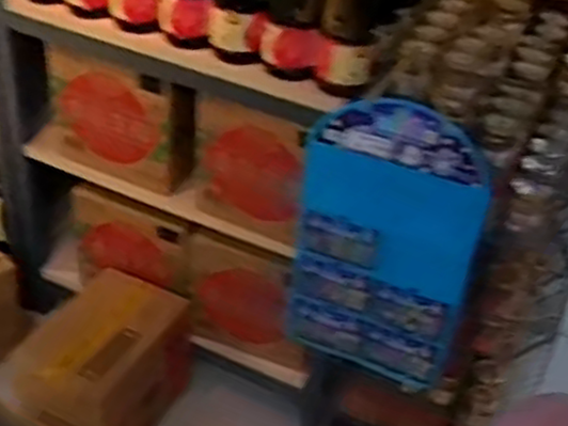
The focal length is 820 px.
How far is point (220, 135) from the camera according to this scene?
1532 mm

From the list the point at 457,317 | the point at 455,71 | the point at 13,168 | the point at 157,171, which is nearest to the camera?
the point at 455,71

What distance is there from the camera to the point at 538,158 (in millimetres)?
1420

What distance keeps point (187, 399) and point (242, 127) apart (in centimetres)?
64.6

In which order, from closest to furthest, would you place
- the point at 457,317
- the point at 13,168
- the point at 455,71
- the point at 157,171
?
the point at 455,71 < the point at 457,317 < the point at 157,171 < the point at 13,168

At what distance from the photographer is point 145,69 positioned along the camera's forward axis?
153.9 centimetres

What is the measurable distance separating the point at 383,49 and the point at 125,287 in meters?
0.768

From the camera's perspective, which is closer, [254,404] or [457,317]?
[457,317]

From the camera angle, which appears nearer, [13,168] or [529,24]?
[529,24]

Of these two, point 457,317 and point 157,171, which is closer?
point 457,317

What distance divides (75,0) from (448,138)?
72.7 cm

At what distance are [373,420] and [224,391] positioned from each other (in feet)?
1.098

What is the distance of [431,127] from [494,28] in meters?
0.288

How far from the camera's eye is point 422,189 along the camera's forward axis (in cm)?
137.9

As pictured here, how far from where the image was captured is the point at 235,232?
1.640 metres

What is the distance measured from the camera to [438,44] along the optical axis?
138.7 cm

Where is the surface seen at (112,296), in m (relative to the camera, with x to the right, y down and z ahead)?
(-0.360, 0.175, 1.732)

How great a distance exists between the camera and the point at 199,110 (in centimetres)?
152.6

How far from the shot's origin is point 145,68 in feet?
5.049

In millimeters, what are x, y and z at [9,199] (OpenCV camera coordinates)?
(-621, -31, 1869)

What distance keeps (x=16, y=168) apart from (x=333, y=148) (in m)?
0.776

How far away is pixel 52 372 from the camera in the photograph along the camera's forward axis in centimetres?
153.3

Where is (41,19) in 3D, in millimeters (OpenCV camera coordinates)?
(-460, -366, 1566)
